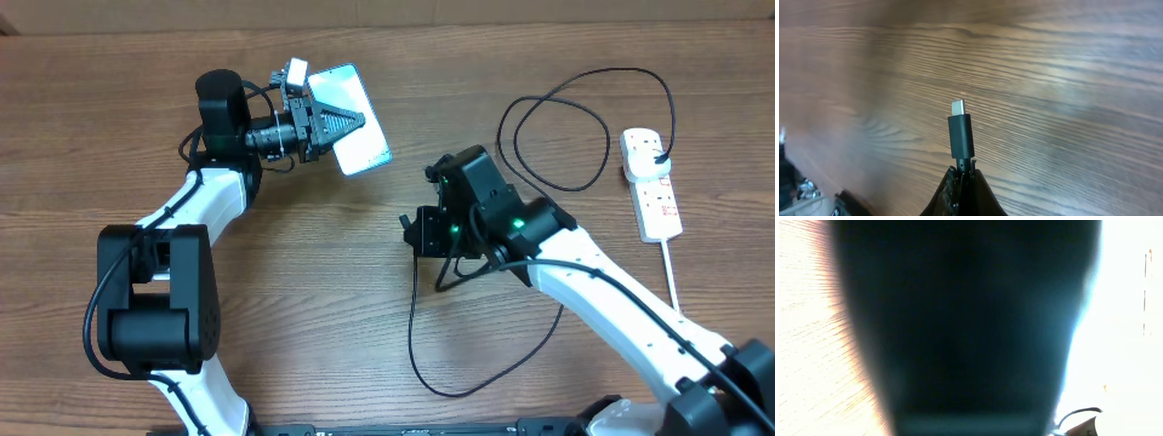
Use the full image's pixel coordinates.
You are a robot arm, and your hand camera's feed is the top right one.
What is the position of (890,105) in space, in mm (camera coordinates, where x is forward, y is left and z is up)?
(328, 132, 3)

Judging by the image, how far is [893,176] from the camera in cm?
34.5

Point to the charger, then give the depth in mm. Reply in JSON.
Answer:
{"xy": [960, 137], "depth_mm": 89}

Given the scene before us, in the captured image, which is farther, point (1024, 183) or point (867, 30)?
point (867, 30)

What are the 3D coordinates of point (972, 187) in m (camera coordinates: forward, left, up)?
(0.075, -0.001, -0.031)

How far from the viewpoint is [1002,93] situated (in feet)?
0.718

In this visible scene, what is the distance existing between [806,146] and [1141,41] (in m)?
0.753

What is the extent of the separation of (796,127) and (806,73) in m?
0.194

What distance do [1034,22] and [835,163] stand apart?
52.6 centimetres

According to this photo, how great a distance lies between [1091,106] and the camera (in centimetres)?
17.4

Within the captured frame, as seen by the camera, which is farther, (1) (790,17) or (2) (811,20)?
(1) (790,17)

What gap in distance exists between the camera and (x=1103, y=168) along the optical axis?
17.4cm

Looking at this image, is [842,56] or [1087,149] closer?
[1087,149]

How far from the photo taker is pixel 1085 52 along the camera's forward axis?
6.79 inches

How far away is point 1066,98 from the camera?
0.184m

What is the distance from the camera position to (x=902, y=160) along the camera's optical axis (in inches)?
12.90

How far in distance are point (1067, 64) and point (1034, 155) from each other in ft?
0.318

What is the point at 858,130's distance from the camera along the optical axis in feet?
1.287
